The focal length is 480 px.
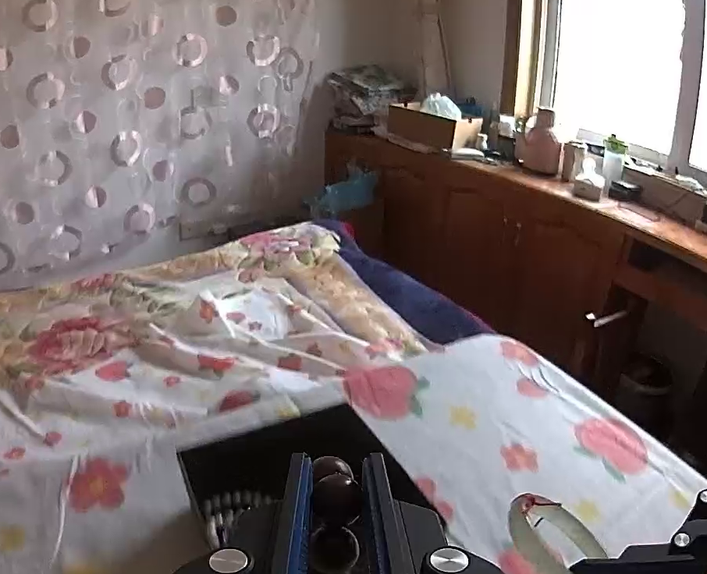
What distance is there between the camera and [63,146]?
1.596 metres

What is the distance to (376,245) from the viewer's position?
6.733ft

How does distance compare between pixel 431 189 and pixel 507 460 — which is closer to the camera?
pixel 507 460

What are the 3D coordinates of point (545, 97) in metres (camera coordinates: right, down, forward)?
(0.834, -0.850, 1.880)

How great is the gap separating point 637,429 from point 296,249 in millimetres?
1097

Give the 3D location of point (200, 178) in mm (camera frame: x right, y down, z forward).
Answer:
(-663, -488, 2009)

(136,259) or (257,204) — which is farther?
(257,204)

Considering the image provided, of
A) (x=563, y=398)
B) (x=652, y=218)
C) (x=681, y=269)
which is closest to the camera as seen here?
(x=563, y=398)

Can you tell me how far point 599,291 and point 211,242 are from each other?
163.3cm

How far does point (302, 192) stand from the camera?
2.314 meters

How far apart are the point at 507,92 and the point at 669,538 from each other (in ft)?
6.389

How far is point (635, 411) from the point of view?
132.0 cm

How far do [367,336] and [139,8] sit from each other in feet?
5.248

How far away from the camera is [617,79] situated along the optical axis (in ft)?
5.163

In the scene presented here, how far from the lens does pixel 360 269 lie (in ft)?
4.358

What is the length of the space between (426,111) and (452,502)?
5.680 feet

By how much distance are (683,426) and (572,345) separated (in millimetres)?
671

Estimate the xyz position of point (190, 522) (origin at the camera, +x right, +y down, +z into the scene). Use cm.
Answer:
(-11.4, 16.2, 29.2)

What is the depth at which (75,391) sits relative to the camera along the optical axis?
770 mm

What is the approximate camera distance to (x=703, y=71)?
1245 millimetres

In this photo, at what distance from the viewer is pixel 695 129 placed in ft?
4.411

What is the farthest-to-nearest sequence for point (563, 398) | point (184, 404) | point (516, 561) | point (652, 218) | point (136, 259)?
point (136, 259)
point (652, 218)
point (184, 404)
point (563, 398)
point (516, 561)

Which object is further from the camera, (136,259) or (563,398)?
(136,259)
